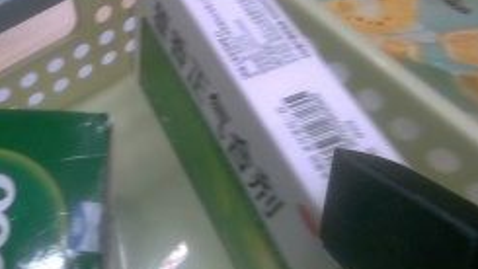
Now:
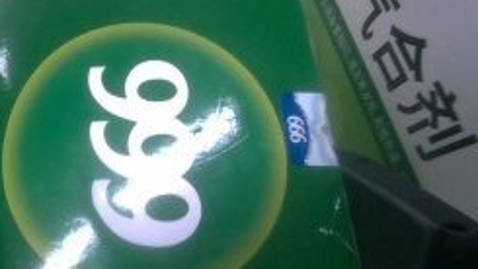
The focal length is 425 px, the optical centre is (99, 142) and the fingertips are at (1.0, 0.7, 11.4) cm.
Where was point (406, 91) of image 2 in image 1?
[248, 173]
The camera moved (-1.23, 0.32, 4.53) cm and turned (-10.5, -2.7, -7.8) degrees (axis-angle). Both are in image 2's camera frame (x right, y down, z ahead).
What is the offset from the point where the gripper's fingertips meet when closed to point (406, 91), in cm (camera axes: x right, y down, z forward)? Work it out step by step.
In image 1: (248, 173)
Lens distortion: small
Without the rotation = (248, 173) rotated by (10.5, 2.7, 7.8) degrees = (270, 117)
Parallax in x = 270 − 406 = -136 px
Pixels from centre = 270 − 99 = 171 px
Depth = (focal length × move right − pixels from centre × move ahead) ÷ parallax = (425 × (-1.23) − 171 × 4.53) ÷ (-136) = (-522.75 − 774.63) ÷ (-136) = -1297.38 ÷ (-136) = 9.5 cm
Right of the camera = (x − centre x) × depth ÷ focal length = (406 − 99) × 9.5 ÷ 425 = 6.9 cm
Down from the camera = (y − centre y) × depth ÷ focal length = (91 − 142) × 9.5 ÷ 425 = -1.1 cm
Offset = (right, down, depth) − fingertips = (6.9, -1.1, 9.5) − (1.0, 0.7, 11.4) = (5.9, -1.8, -1.9) cm
Between the fingers? no
